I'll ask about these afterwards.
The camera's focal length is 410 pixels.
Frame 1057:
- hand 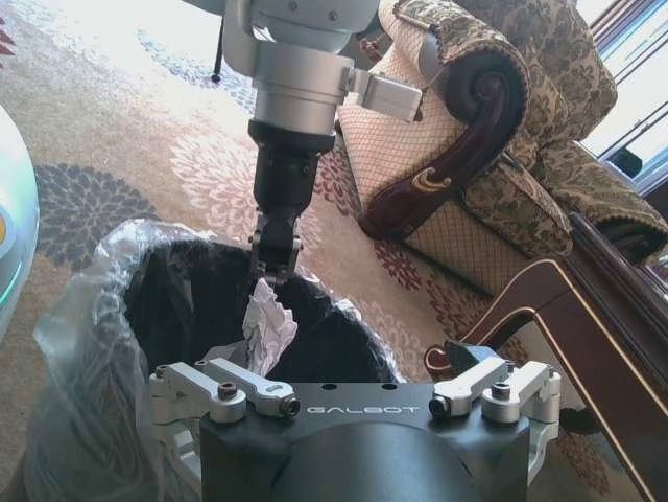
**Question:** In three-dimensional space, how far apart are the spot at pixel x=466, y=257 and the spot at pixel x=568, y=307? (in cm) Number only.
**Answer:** 69

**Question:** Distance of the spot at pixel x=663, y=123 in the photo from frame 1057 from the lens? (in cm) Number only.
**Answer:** 265

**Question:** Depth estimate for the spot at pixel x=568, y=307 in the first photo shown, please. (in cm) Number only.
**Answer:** 84

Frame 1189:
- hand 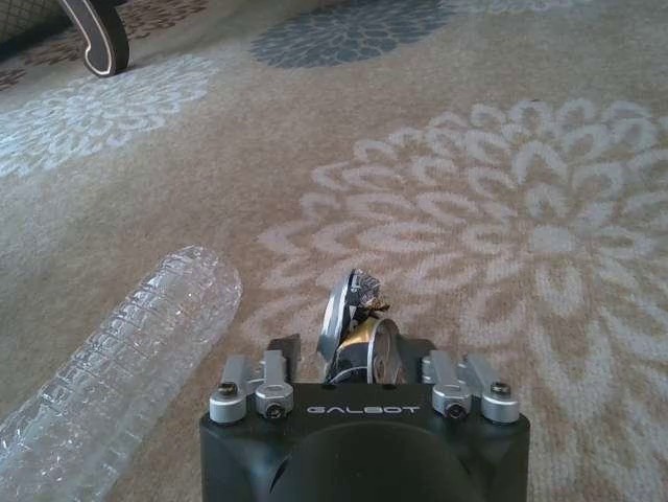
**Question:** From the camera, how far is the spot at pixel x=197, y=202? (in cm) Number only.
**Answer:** 43

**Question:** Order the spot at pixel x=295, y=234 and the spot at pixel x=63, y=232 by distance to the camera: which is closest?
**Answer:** spot at pixel x=295, y=234

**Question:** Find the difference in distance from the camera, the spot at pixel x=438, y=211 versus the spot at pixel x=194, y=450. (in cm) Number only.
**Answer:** 10

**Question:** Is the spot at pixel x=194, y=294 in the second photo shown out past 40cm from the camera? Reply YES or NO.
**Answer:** NO.

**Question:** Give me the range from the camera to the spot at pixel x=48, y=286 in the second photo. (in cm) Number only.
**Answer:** 38

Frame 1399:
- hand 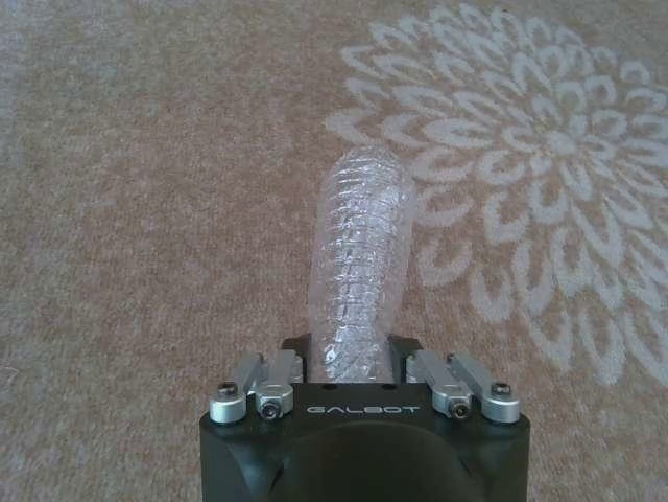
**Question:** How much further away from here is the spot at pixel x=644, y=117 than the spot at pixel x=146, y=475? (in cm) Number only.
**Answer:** 24

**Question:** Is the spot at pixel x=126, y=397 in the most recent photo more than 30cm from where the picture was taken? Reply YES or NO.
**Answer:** NO.

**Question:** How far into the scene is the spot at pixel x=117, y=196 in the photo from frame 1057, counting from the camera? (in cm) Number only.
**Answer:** 76

